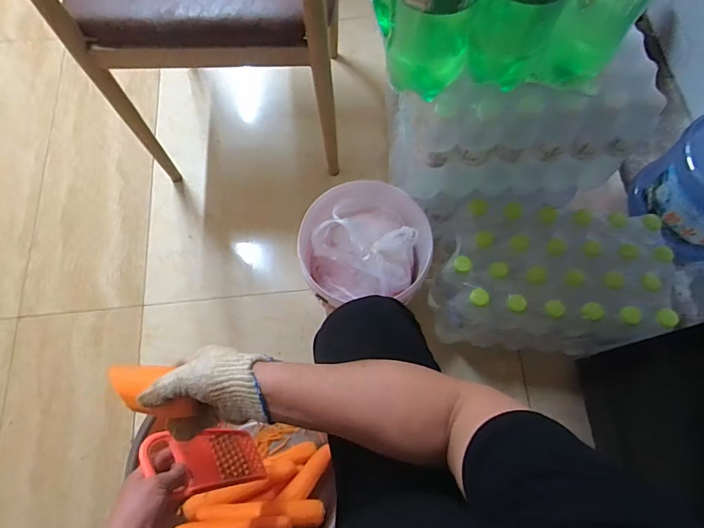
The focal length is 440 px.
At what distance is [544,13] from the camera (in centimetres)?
50.7

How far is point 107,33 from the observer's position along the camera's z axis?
2.283 feet

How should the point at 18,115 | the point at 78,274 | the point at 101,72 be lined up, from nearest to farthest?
the point at 101,72 → the point at 78,274 → the point at 18,115

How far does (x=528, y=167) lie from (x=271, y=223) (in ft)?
1.901

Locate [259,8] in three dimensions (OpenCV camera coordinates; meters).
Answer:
(-0.142, -0.394, 0.681)

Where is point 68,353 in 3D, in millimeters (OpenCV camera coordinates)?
(-589, 187, 934)

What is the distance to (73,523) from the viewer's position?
0.840 m

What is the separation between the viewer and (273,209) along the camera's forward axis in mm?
1047

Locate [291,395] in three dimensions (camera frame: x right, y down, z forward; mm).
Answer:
(-58, 127, 424)

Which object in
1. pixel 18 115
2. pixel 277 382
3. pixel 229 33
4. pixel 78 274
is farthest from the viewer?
pixel 18 115

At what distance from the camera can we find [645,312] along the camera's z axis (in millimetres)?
714

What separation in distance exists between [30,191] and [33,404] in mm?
503

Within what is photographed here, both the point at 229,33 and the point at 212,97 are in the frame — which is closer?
the point at 229,33

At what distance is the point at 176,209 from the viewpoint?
3.447ft

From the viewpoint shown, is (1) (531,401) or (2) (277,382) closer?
(2) (277,382)

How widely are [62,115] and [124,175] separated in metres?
0.253

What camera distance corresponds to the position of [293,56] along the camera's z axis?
741 mm

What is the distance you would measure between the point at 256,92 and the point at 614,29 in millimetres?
887

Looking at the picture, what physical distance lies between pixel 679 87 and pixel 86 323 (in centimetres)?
157.6

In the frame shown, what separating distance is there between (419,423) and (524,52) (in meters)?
0.486

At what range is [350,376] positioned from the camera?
1.426ft

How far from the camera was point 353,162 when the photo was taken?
1.358 m

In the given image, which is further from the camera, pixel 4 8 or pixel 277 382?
pixel 4 8
